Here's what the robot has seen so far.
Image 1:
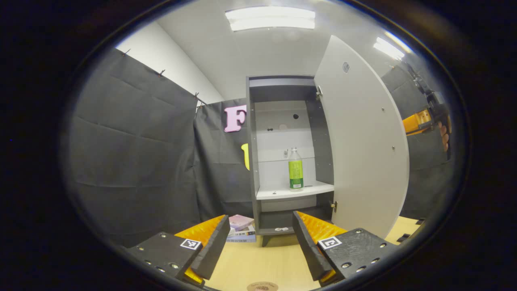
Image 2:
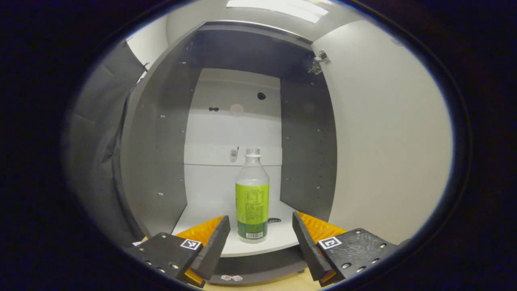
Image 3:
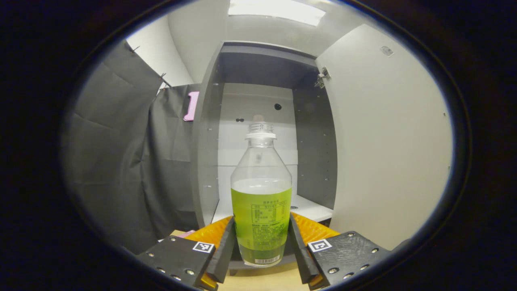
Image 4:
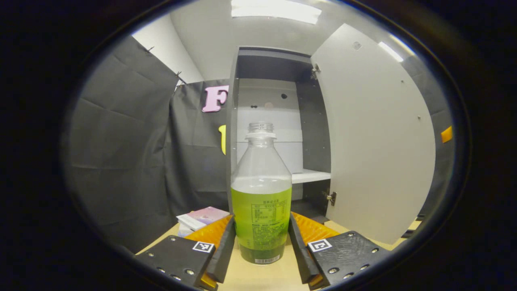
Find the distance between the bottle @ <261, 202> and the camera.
It's 4in away.
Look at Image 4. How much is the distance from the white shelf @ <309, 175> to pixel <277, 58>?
My estimate is 25in.
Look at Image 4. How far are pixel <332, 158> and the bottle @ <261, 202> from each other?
Just about 17in.
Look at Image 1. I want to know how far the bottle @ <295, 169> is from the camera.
About 22in from the camera.
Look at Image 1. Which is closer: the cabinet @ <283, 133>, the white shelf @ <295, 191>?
The white shelf, I think.
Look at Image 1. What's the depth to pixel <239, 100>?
Maybe 60in.
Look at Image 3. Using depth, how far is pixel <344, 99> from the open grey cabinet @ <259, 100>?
Just about 17in.
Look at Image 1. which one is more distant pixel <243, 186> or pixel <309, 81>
It's pixel <243, 186>.
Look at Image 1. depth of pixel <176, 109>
Pixel <176, 109> sits about 43in away.
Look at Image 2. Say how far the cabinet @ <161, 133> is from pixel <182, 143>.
Best guess: 7in.
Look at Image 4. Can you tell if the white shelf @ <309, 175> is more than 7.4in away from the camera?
yes
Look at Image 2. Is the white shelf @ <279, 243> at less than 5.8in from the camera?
no
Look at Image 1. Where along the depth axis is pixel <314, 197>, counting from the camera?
Looks like 30in.
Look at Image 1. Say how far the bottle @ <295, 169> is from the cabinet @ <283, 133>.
Around 15in.
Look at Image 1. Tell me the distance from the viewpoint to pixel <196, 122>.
That's 55in.
